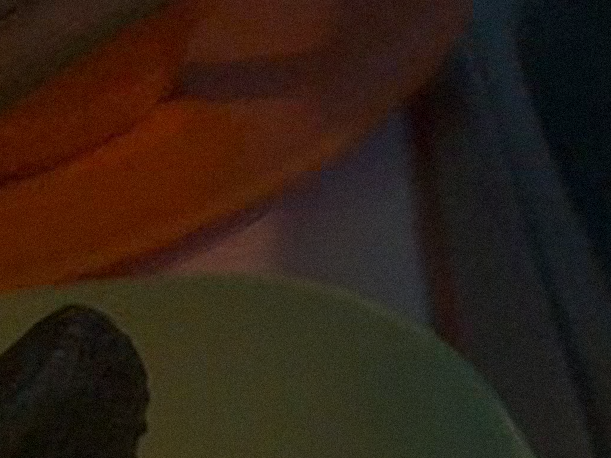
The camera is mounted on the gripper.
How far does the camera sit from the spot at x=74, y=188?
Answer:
23.2 cm
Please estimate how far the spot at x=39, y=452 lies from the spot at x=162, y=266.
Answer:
12.7 cm
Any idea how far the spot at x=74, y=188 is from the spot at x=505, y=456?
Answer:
14.4 cm
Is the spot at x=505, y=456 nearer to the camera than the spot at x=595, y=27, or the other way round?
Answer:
the spot at x=505, y=456
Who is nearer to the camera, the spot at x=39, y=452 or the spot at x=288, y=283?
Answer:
the spot at x=39, y=452
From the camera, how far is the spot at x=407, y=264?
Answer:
19.0 cm
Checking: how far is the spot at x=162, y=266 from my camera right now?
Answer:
20.2 cm
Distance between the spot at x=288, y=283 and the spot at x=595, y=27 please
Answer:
23.4 cm
